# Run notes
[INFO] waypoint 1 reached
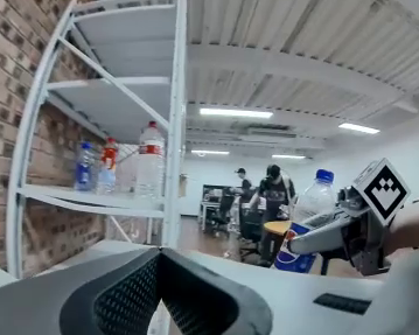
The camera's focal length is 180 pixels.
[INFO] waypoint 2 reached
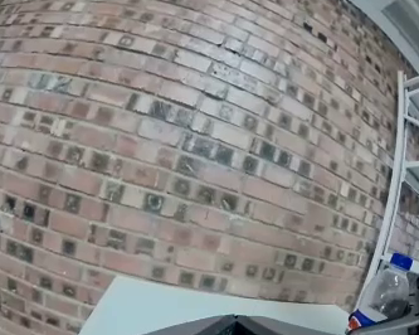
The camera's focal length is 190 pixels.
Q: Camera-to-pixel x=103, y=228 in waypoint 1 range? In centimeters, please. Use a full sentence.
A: As far as I can tell, pixel x=103, y=228 in waypoint 1 is 122.2 cm from the camera.
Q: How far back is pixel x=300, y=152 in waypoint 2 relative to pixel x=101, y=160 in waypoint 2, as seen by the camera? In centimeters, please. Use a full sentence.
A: The depth of pixel x=300, y=152 in waypoint 2 minus the depth of pixel x=101, y=160 in waypoint 2 comes out to 9.9 cm.
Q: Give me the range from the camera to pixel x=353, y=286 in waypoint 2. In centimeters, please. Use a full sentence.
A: The camera sees pixel x=353, y=286 in waypoint 2 at a depth of 54.5 cm.
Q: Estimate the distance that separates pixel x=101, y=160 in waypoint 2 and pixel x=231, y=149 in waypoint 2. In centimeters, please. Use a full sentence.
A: The distance separating pixel x=101, y=160 in waypoint 2 and pixel x=231, y=149 in waypoint 2 is roughly 34.8 cm.
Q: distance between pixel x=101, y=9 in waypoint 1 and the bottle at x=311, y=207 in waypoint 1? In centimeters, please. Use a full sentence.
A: The segment joining pixel x=101, y=9 in waypoint 1 and the bottle at x=311, y=207 in waypoint 1 has a length of 160.6 cm.
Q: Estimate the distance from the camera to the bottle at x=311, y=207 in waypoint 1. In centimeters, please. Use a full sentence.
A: From the lens, the bottle at x=311, y=207 in waypoint 1 is about 26.0 cm away.
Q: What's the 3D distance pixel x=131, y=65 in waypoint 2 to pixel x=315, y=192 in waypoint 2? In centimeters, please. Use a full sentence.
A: Pixel x=131, y=65 in waypoint 2 and pixel x=315, y=192 in waypoint 2 are 68.2 cm apart.
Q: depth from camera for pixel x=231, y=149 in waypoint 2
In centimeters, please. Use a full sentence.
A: The distance between the lens and pixel x=231, y=149 in waypoint 2 is 53.8 cm.
